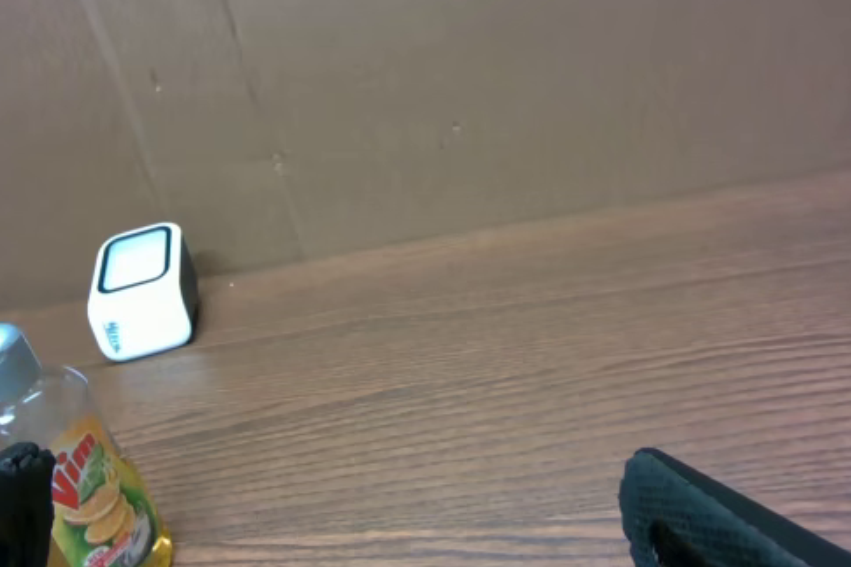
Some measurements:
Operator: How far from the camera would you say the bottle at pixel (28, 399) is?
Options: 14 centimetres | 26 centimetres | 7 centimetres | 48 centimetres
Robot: 26 centimetres
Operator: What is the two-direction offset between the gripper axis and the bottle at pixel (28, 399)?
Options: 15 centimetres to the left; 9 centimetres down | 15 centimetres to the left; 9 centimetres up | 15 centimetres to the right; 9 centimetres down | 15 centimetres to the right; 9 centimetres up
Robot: 15 centimetres to the left; 9 centimetres down
